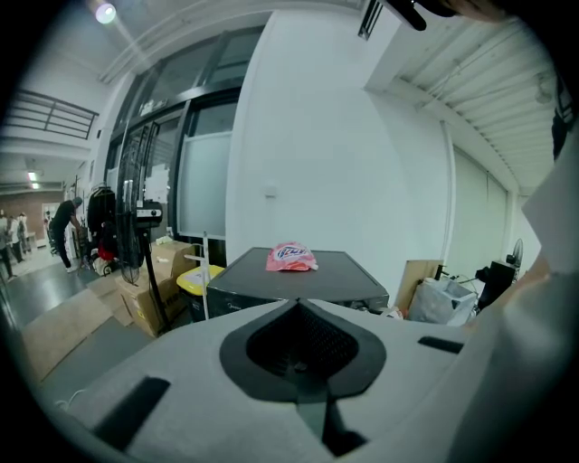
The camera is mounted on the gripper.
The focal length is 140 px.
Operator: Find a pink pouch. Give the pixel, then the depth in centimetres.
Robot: (289, 258), 57.7 centimeters
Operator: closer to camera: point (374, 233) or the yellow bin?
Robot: yellow bin
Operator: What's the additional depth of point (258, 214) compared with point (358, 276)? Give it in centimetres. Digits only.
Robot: 57.3
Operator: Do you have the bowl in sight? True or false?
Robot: False
